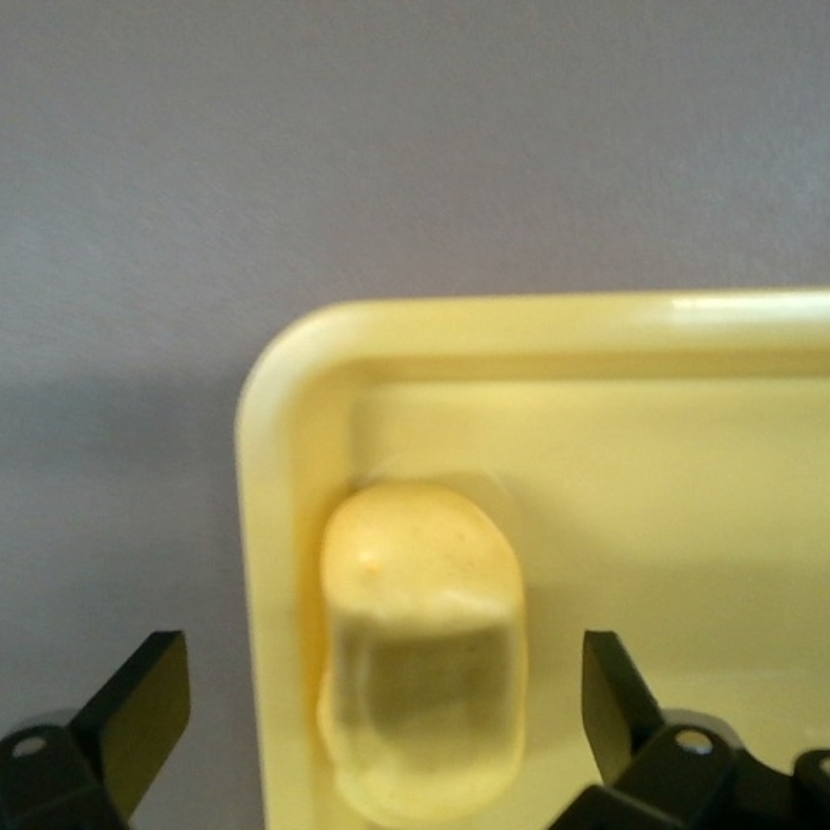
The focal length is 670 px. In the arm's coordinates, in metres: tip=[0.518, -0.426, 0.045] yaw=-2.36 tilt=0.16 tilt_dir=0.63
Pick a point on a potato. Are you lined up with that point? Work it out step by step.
Potato: pixel (426, 649)
Where the gripper would land: (397, 653)
Offset right in the image ≈ 0.007 m
Offset up in the image ≈ 0.000 m
Image right, in the arm's axes = (cos(yaw), sin(yaw)) = (cos(-2.36), sin(-2.36)) = (-0.710, -0.704)
Image up, in the arm's axes = (-sin(yaw), cos(yaw)) = (0.704, -0.710)
Move = offset right * image right + offset up * image up = 0.007 * (-0.710, -0.704) + 0.000 * (0.704, -0.710) = (-0.005, -0.005) m
Goal = tip + move = (0.518, -0.426) + (-0.005, -0.005) = (0.513, -0.431) m
Distance to move = sqrt((-0.005)^2 + (-0.005)^2) = 0.007 m
Lined up (within 0.02 m)? 0.007 < 0.02, so yes
